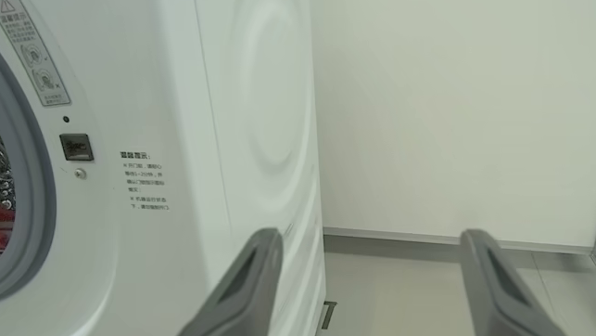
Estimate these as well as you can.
[INFO] pixel <97, 320> depth from viewpoint (cm): 39
[INFO] closer to camera (pixel <140, 23> vs pixel <6, 77>): pixel <140, 23>
[INFO] depth at pixel <78, 210> (cm): 37
[INFO] pixel <547, 66> vs pixel <149, 292> farther: pixel <547, 66>
[INFO] depth reading for pixel <97, 335> (cm): 40
